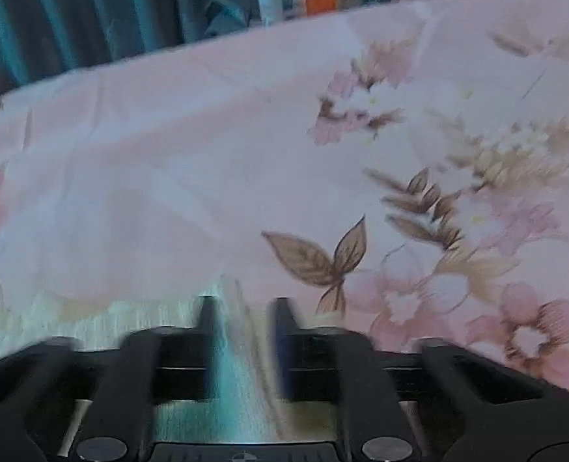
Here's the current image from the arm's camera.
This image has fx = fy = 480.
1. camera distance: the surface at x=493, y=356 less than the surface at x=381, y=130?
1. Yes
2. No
1. Yes
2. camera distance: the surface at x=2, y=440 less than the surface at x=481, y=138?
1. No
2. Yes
2. Yes
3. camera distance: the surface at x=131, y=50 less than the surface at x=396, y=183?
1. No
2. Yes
1. No
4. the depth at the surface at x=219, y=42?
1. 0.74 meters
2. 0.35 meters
2. 0.35 meters
